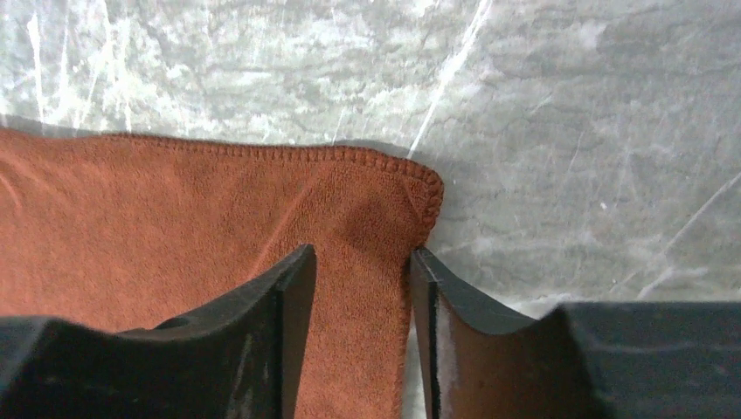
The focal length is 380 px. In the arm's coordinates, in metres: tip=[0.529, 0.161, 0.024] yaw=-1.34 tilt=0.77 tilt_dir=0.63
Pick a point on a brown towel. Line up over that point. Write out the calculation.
Brown towel: pixel (148, 220)
Going straight down, the gripper lands at: (372, 248)
Gap right in the image ~ -0.129 m
Gap up in the image ~ 0.003 m
Image right, in the arm's axes = (cos(yaw), sin(yaw)) = (cos(-1.34), sin(-1.34)) = (0.229, -0.973)
Image up, in the arm's axes = (-sin(yaw), cos(yaw)) = (0.973, 0.229)
Move = gap right * image right + gap up * image up = -0.129 * (0.229, -0.973) + 0.003 * (0.973, 0.229) = (-0.027, 0.126) m
New position = tip + move = (0.529, 0.161) + (-0.027, 0.126) = (0.502, 0.287) m
Length of the move = sqrt((-0.027)**2 + 0.126**2) = 0.129 m
Lined up to begin with (within 0.02 m)? 0.129 >= 0.02, so no
